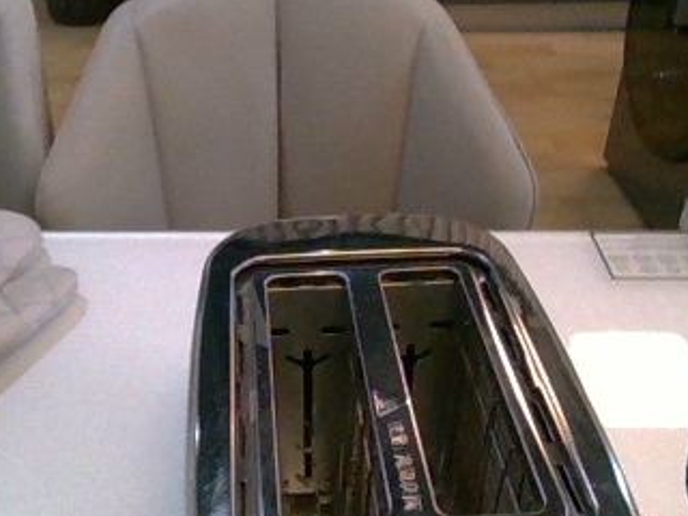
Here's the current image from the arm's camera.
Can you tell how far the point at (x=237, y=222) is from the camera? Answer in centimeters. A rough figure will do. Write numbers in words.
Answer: Ninety-four centimetres
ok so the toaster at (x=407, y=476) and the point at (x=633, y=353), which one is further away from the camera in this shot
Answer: The point at (x=633, y=353)
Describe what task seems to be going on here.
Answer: No action is clearly under way, but the camera is held over an empty two-slot toaster, perhaps to put something in it.
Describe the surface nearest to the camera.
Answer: It is a smooth, white tabletop.
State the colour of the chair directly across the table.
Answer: The chair is a greyish beige.
